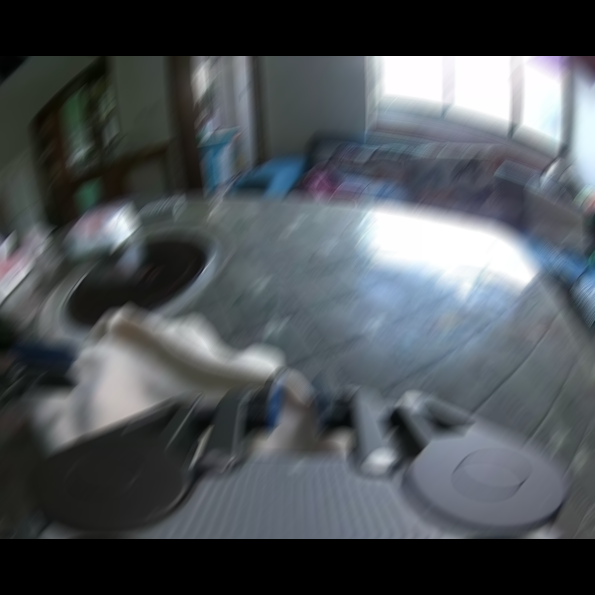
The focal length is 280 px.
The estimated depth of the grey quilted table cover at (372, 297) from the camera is 0.3 meters.
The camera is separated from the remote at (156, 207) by 0.5 meters.
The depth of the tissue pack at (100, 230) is 0.4 meters.
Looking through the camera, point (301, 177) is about 1.6 meters away.
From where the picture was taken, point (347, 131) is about 1.6 meters away.
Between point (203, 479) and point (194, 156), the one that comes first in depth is point (203, 479).
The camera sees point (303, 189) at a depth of 1.4 meters.
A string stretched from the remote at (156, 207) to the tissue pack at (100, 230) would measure 0.2 meters.
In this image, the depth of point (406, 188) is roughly 1.5 meters.
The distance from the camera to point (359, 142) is 1.5 meters.
